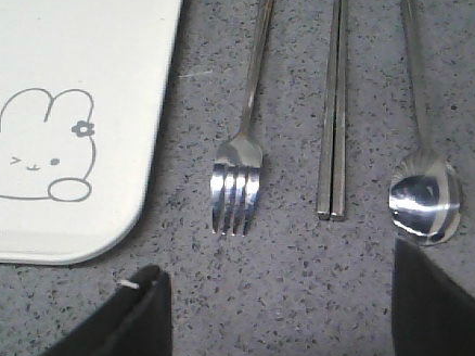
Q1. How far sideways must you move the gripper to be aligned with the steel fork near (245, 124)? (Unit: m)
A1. Left 0.020m

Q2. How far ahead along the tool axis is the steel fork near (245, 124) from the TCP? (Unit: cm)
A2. ~17.9cm

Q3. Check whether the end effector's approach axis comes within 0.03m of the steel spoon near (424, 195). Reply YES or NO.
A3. NO

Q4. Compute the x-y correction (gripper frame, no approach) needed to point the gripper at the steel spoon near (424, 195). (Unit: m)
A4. Right 0.071m, then down 0.043m

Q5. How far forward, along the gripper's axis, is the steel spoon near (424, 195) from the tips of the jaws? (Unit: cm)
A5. ~14.7cm

